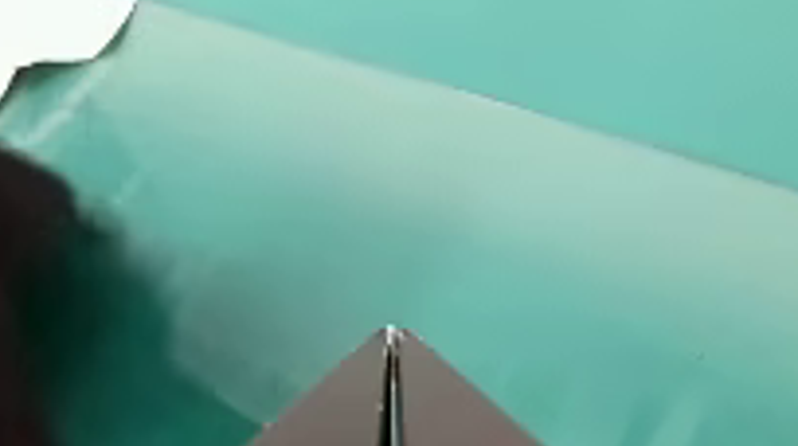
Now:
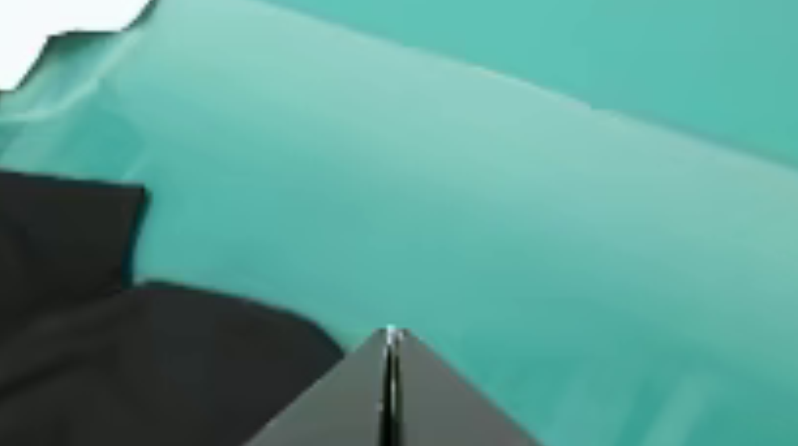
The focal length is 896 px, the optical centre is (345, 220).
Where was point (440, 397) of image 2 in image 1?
on the gripper
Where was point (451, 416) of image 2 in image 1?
on the gripper
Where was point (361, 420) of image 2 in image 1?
on the gripper
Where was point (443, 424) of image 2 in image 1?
on the gripper
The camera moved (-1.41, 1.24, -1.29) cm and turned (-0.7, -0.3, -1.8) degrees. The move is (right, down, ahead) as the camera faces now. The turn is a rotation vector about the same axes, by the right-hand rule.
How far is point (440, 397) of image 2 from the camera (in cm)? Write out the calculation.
Same point in image 1: it moves with the camera, so can't triangulate
Depth ≈ 13.5 cm
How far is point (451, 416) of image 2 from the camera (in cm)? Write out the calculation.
Same point in image 1: it moves with the camera, so can't triangulate
Depth ≈ 12.7 cm
